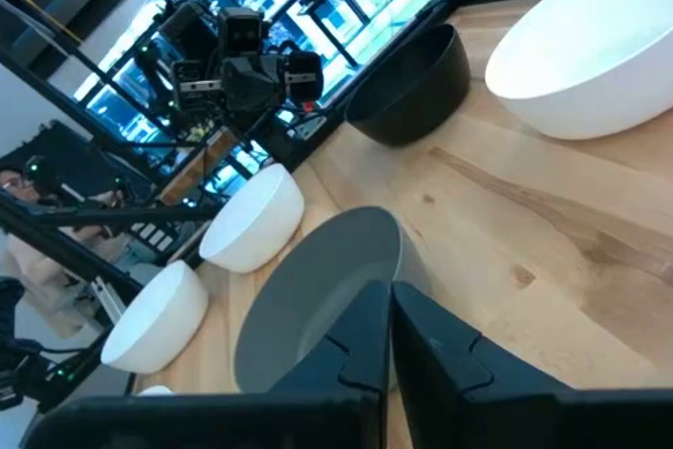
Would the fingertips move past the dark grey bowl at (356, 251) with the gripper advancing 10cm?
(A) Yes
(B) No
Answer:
(B)
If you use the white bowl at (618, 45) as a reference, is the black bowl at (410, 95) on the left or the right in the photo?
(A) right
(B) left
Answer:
(B)
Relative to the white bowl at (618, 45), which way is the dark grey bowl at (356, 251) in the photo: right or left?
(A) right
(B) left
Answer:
(B)
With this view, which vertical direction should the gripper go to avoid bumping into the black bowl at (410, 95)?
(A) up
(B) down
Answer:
(B)
